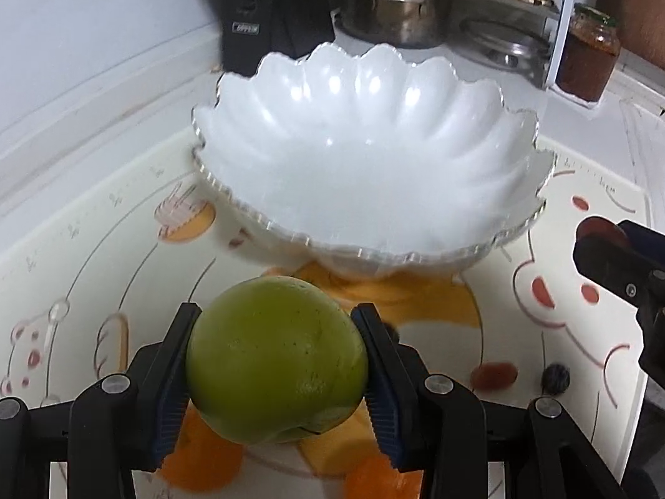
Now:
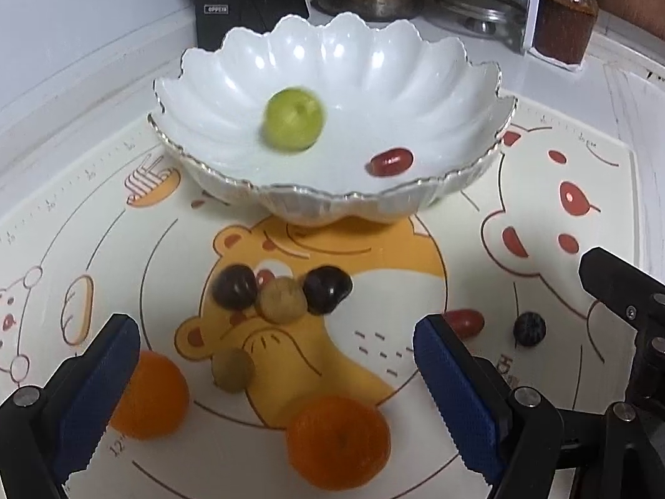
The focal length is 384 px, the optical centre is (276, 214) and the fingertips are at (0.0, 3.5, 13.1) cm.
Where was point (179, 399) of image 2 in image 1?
[233, 453]
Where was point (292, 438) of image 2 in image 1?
[350, 487]
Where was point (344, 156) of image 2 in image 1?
[381, 198]
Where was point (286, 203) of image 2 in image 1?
[344, 264]
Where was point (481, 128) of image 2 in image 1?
[518, 178]
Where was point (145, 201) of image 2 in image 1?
[178, 236]
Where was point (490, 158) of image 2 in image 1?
[534, 219]
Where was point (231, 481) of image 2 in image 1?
out of view
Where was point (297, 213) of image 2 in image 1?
[350, 269]
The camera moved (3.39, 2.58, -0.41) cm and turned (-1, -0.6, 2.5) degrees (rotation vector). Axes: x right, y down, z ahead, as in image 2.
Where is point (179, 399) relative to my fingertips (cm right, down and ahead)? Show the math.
In image 1: (233, 453)
Lens distortion: too large to triangulate
Estimated depth ≈ 16.5 cm
Right of the camera ≈ -4.6 cm
Down from the camera ≈ 8.9 cm
From the fingertips = (right, down, depth) − fingertips = (-4.6, 8.9, 16.5) − (0.0, 3.5, 13.1) = (-4.6, 5.4, 3.4) cm
If I closed now, would that point be between the fingertips? no
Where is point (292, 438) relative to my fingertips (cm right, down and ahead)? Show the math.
In image 1: (350, 487)
Lens distortion: too large to triangulate
Estimated depth ≈ 14.2 cm
Right of the camera ≈ 0.7 cm
Down from the camera ≈ 9.4 cm
From the fingertips = (right, down, depth) − fingertips = (0.7, 9.4, 14.2) − (0.0, 3.5, 13.1) = (0.7, 5.9, 1.1) cm
If I closed now, would that point be between the fingertips? no
